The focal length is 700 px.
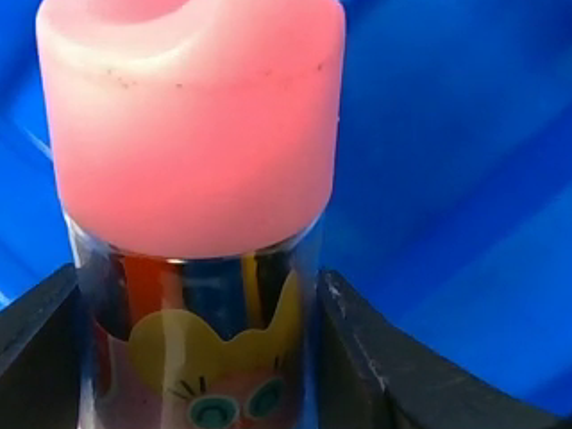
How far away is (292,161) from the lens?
0.287 ft

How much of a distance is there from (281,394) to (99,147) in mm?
51

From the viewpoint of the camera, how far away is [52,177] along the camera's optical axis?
27.9 centimetres

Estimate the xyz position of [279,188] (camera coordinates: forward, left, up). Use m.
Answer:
(0.088, 0.001, 0.003)

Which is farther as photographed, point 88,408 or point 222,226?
point 88,408

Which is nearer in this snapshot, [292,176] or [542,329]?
[292,176]

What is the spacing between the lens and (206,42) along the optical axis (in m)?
0.078

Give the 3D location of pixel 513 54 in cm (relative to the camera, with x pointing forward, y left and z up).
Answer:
(24.2, -7.6, 5.4)

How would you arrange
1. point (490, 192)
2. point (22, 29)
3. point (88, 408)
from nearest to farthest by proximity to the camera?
point (88, 408), point (22, 29), point (490, 192)

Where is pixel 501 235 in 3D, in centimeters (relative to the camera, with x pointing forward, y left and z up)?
(25.8, -7.6, -0.7)

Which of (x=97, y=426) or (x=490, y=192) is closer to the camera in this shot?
(x=97, y=426)

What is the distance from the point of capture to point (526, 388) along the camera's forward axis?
0.293 meters

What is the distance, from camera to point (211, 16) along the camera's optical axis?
7.8 cm

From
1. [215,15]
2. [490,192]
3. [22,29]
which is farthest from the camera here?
[490,192]

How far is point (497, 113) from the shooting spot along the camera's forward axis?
25.1 cm

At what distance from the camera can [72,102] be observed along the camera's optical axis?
0.277 ft

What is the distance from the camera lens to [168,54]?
78mm

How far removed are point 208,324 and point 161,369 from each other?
12 mm

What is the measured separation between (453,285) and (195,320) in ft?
0.647

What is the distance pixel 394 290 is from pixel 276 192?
7.93 inches

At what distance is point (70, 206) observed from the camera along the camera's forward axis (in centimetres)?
9.4
